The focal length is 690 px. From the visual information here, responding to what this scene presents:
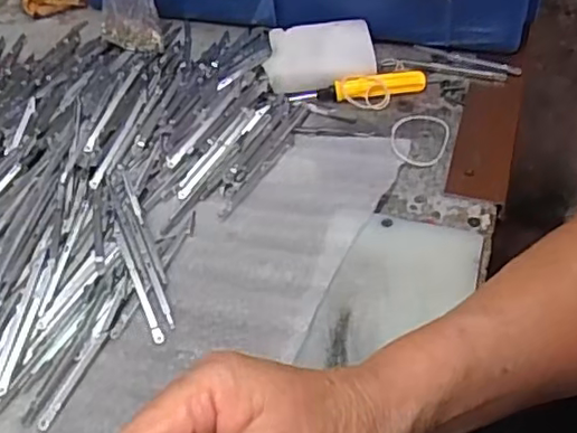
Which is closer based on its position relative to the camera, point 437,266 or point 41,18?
point 437,266

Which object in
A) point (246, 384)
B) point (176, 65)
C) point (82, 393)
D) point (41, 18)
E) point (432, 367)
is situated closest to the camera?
point (246, 384)

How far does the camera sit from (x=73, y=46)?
1.940ft

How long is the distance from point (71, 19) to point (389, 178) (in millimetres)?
362

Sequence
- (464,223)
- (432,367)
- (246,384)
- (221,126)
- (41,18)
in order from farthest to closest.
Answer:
(41,18) → (221,126) → (464,223) → (432,367) → (246,384)

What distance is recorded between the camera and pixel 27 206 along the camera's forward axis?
43.8 cm

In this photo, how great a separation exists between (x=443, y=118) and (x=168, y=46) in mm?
246

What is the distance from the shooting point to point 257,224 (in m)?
0.441

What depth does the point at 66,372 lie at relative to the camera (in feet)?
1.273

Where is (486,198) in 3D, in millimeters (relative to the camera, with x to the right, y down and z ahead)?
(127, -12, 437)

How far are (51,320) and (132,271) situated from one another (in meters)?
0.052

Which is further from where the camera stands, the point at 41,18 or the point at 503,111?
the point at 41,18

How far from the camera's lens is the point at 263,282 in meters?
0.410

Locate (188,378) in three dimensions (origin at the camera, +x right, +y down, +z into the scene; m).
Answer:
(-0.036, 0.057, 0.257)

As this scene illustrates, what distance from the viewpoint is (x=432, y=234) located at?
0.421 meters

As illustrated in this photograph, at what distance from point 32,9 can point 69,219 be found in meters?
0.281

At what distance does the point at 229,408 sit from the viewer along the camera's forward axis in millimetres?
253

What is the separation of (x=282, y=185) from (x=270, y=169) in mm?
18

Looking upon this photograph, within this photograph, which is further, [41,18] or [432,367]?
[41,18]

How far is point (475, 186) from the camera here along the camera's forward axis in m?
0.443

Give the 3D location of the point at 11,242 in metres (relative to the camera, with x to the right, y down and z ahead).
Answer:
(-0.167, 0.014, 0.423)

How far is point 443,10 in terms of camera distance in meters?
0.505

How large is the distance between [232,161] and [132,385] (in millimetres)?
160
